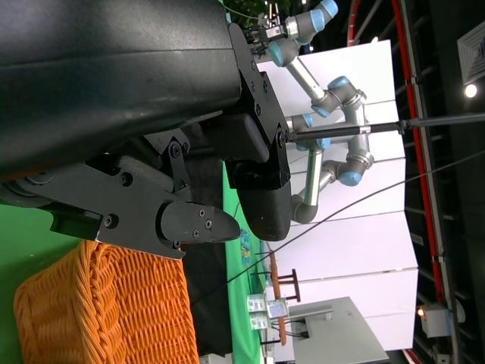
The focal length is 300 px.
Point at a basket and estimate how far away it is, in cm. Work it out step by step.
Location: (110, 303)
Endpoints: (14, 302), (189, 302)
Size in the image = 189 - 14 = 175 px
Real size ≈ 18.8 cm
Depth = focal length × real size / size in the image = 300 × 18.8 / 175 = 32.2 cm
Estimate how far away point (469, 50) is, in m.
2.979
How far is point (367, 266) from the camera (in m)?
2.035
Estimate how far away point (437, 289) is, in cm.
398.9
